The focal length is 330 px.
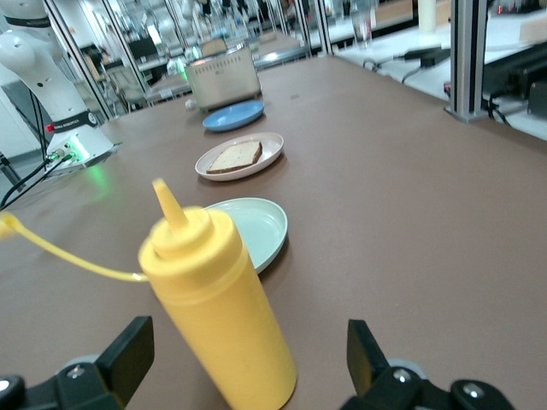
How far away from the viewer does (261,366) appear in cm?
23.3

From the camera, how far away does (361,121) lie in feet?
2.441

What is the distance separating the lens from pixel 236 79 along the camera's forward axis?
1.195 m

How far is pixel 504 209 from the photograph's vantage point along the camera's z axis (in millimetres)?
386

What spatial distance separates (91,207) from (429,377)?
0.733 metres

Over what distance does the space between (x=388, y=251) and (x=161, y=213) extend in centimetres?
42.4

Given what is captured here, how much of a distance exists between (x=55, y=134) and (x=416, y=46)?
132.7cm

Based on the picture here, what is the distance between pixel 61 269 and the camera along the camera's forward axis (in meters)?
0.541

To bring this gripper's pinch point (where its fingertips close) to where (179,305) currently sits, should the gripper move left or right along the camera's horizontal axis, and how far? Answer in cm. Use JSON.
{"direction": "left", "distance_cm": 4.4}

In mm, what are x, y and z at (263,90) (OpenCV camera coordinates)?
(-47, -462, 1310)

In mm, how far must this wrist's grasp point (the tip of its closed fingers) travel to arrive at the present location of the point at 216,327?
46

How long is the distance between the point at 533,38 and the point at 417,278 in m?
0.984

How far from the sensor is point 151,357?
149mm

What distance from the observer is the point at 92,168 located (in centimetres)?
101.0

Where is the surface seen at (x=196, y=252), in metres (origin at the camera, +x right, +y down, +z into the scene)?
(-0.043, 0.025, 0.178)

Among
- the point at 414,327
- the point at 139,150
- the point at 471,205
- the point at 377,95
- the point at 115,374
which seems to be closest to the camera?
the point at 115,374

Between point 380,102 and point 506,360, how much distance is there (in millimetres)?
684

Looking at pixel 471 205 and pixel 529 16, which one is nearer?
pixel 471 205

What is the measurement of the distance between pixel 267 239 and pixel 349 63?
3.608ft

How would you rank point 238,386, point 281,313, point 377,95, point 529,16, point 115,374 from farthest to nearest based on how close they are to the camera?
point 529,16 > point 377,95 > point 281,313 > point 238,386 > point 115,374

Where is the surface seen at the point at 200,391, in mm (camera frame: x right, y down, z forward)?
(-67, 165, 292)

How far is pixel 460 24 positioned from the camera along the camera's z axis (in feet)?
1.806

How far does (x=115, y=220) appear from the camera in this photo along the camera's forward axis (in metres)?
0.646

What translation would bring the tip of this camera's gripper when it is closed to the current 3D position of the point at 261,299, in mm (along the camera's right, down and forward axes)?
(1, 2, 57)

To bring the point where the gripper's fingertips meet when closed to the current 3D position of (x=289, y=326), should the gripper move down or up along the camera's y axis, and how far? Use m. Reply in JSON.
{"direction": "down", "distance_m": 0.059}

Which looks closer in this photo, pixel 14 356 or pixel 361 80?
pixel 14 356
